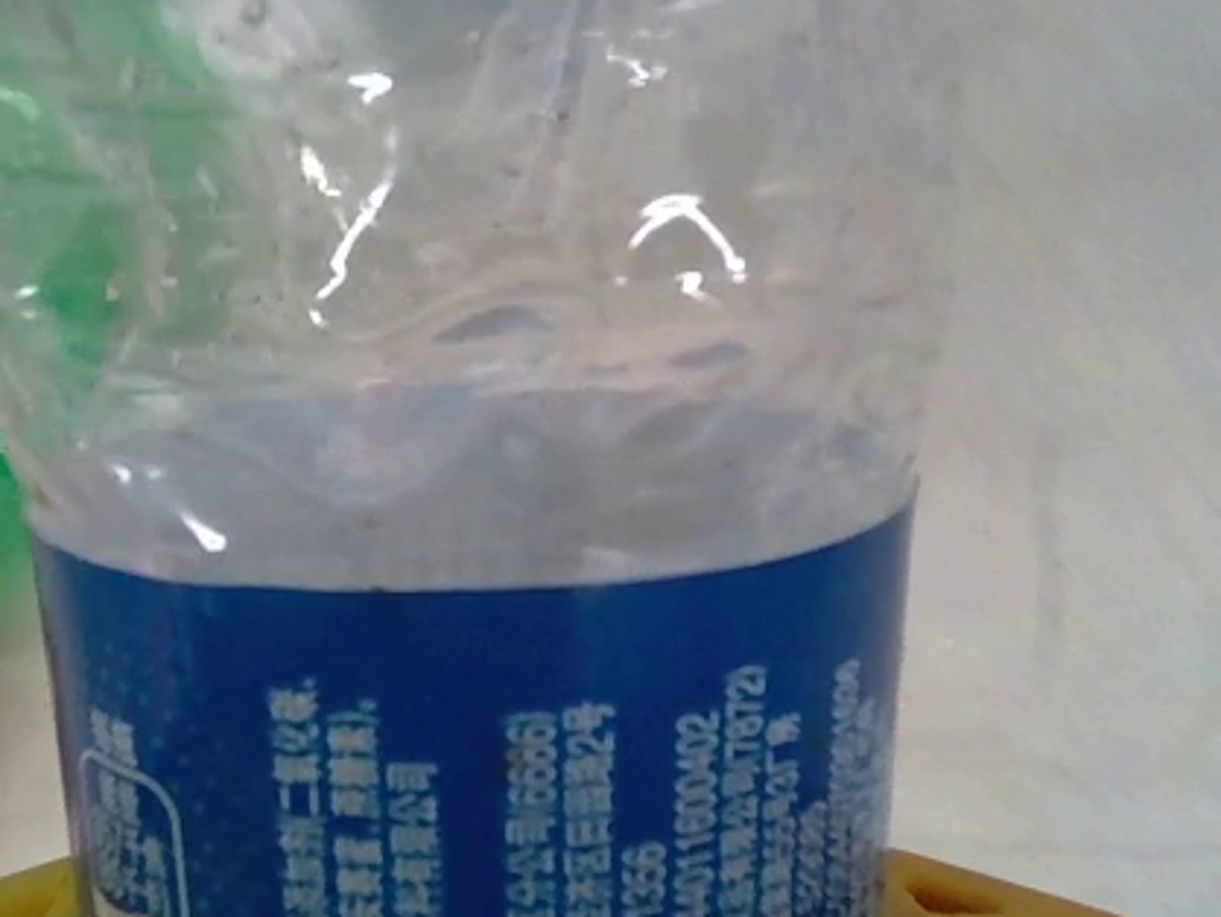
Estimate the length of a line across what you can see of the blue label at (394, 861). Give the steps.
True size ≈ 4.7 cm
Edge pixels: (82, 876), (882, 840)
Size in pixels = √((882 − 82)² + (876 − 840)²) = 801 px
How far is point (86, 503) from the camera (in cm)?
6.2
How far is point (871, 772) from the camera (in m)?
0.067
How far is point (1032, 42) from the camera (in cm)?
20.3
